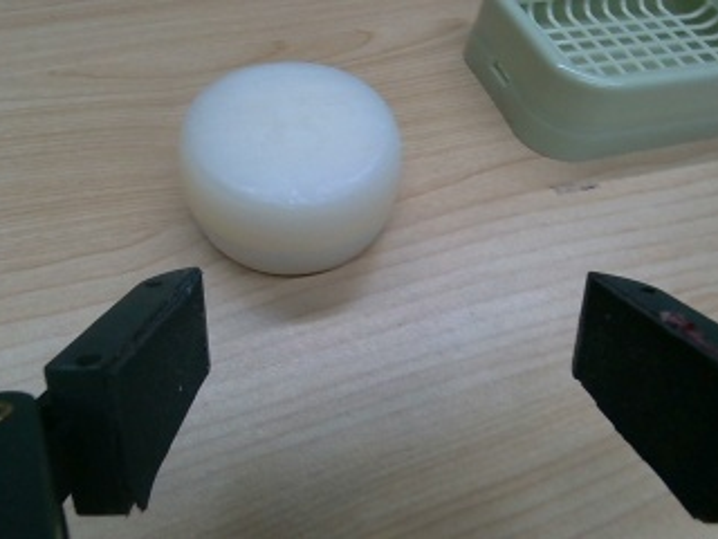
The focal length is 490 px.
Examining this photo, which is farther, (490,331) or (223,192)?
(490,331)

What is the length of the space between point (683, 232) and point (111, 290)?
0.196 meters

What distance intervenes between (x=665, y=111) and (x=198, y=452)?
199 millimetres

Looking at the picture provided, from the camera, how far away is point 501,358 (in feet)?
0.474

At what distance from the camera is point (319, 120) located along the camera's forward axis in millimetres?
140

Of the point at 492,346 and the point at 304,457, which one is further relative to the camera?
the point at 492,346

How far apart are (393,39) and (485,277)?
0.134 meters

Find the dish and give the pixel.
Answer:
(640, 68)

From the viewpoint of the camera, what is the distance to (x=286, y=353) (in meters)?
0.139

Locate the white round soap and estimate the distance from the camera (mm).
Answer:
[290,165], 130 mm

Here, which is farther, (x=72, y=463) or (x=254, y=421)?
(x=254, y=421)

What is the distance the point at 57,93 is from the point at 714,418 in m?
0.228

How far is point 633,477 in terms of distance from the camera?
12.9cm

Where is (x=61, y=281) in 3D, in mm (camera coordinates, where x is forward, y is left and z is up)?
(145, 91, -4)

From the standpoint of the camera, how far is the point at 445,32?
23.7cm

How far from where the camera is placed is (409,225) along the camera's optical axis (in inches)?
6.63

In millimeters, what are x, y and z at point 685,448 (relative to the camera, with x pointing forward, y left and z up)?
(71, -47, -26)

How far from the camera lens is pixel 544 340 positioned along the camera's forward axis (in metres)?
0.149

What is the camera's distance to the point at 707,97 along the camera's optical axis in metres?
0.187
